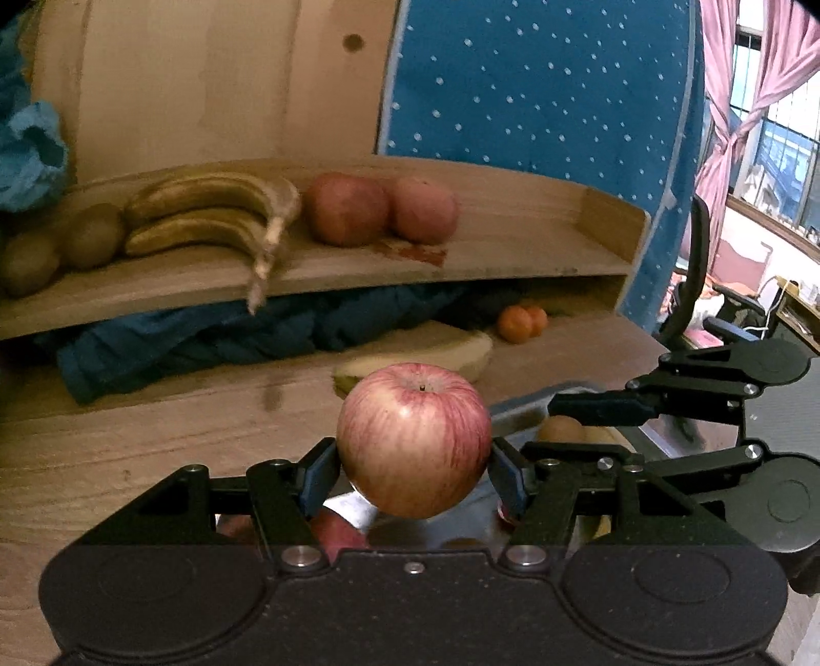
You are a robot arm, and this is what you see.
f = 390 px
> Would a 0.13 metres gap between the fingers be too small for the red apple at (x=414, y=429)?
no
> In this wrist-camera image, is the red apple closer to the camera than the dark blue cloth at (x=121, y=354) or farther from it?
closer
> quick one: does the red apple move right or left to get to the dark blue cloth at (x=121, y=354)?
left
